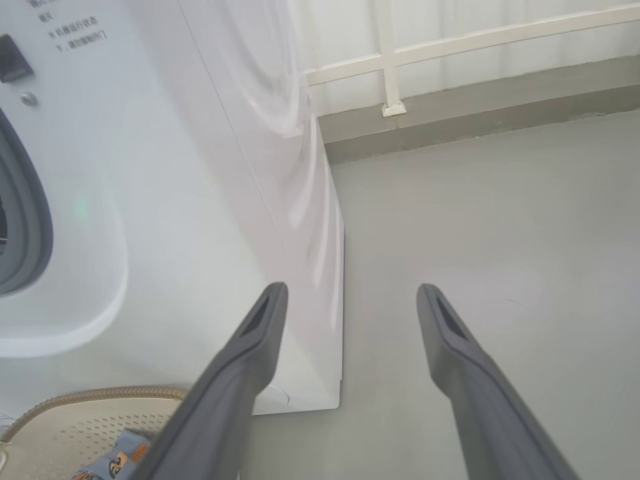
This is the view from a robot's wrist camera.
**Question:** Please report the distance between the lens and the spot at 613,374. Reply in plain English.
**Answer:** 0.381 metres.

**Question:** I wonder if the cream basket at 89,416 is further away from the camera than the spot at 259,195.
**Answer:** Yes.

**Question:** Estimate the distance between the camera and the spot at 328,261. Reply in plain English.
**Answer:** Close to 0.511 metres.

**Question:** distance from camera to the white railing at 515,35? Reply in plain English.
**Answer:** The depth is 0.938 metres.

